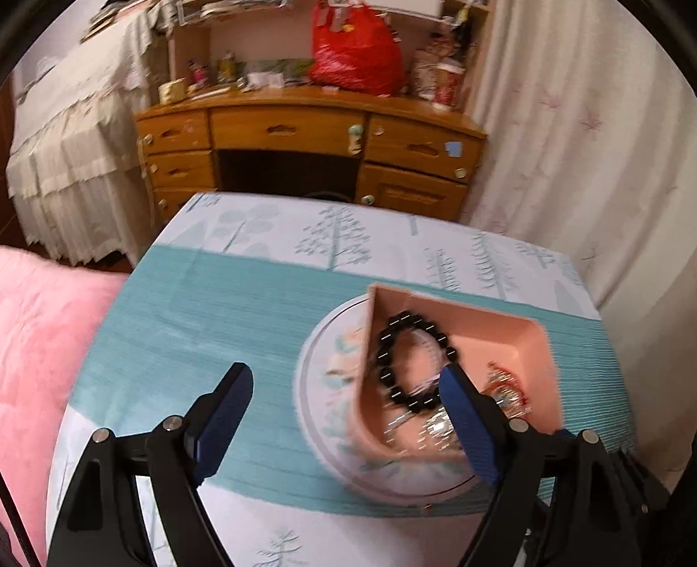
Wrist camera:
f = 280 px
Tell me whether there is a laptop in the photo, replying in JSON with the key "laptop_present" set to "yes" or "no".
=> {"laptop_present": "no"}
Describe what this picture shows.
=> A gripper reaches over a teal and white tabletop with tree drawings, where a pink container holds black beads and other jewelry, with a wooden desk and curtains in the background.
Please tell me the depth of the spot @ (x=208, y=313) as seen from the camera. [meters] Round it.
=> Approx. 0.25 m.
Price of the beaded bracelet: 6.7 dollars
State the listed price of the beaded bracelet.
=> 6.7 dollars
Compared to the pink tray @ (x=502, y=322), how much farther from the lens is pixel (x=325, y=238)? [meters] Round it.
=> Approx. 0.11 m.
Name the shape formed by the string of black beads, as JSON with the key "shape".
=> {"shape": "ring"}
